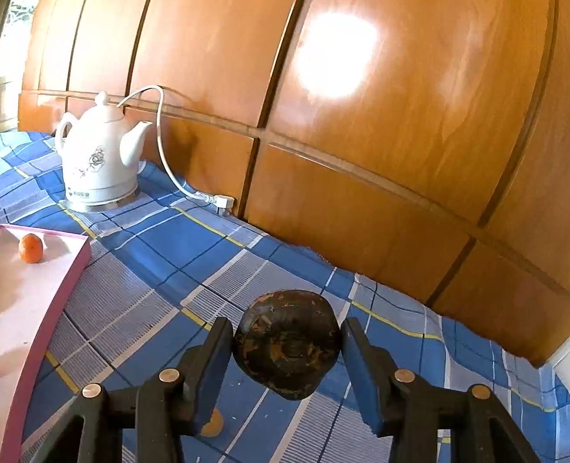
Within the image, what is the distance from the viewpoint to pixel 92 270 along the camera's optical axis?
11.00 inches

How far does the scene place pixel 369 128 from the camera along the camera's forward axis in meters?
0.363

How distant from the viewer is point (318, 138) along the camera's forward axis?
0.399 meters

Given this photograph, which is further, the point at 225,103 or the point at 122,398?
the point at 225,103

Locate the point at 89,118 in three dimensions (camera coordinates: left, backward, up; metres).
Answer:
(0.322, -0.334, 0.194)

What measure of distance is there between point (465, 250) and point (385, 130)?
0.747 ft

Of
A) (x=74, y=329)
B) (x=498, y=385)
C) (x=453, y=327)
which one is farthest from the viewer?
(x=453, y=327)

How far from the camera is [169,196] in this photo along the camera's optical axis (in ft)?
1.605

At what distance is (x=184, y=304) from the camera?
29.4 centimetres

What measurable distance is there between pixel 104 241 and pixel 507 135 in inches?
23.58

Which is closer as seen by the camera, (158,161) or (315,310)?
(315,310)

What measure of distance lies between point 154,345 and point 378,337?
0.912 feet

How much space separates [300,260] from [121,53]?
0.641 meters

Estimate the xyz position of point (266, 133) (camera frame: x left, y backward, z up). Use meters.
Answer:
(0.030, -0.433, 0.164)

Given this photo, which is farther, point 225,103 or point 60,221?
point 225,103

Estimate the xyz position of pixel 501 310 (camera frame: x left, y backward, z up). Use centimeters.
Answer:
(-40.2, -37.0, -13.8)

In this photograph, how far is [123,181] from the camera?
0.404 metres

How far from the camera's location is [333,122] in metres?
0.380

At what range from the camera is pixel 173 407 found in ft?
0.202

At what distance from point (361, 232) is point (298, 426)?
1.017 feet

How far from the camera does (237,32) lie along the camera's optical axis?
369 millimetres

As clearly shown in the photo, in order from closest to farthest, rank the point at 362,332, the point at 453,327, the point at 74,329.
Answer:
the point at 362,332 → the point at 74,329 → the point at 453,327

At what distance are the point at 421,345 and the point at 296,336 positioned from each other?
315mm
